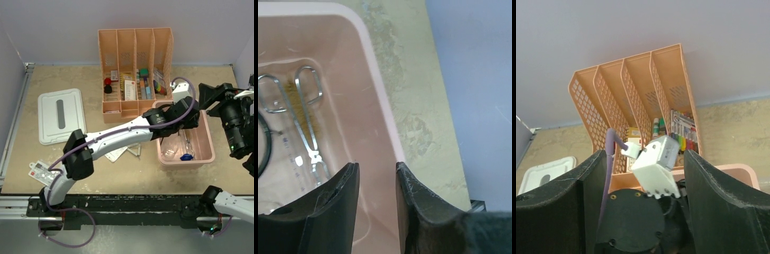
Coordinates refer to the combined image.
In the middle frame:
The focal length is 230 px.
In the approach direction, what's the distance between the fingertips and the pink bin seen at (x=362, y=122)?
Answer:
About 102 millimetres.
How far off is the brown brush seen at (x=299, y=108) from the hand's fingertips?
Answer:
About 216 millimetres.
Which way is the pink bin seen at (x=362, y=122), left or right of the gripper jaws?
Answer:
Left.
